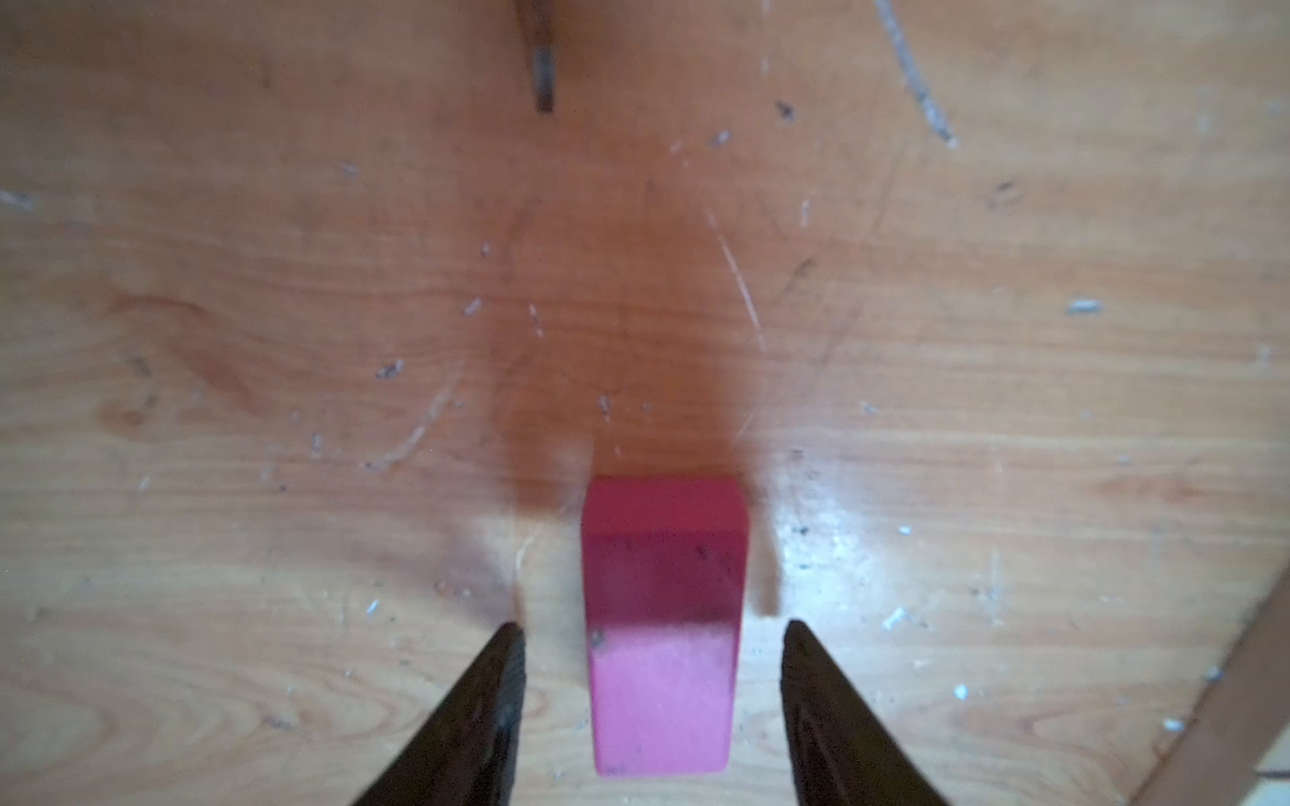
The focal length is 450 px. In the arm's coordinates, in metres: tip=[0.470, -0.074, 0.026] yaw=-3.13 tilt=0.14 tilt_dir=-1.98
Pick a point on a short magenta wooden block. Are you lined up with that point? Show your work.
Short magenta wooden block: at (663, 696)
Where the gripper would land: (653, 644)
Error right in the image ~ 0.002 m
Error up in the image ~ -0.003 m
Image right, in the arm's axes = (cos(yaw), sin(yaw)) = (cos(-3.13), sin(-3.13)) = (-1.000, -0.012)
Image up, in the arm's axes = (-sin(yaw), cos(yaw)) = (0.012, -1.000)
Move = error right * image right + error up * image up = 0.002 * (-1.000, -0.012) + (-0.003) * (0.012, -1.000) = (-0.002, 0.003) m
Goal = tip + move = (0.470, -0.074) + (-0.002, 0.003) = (0.468, -0.071) m
Distance to move = sqrt((-0.002)**2 + 0.003**2) = 0.004 m
Lined up (within 0.02 m)? 0.004 < 0.02, so yes
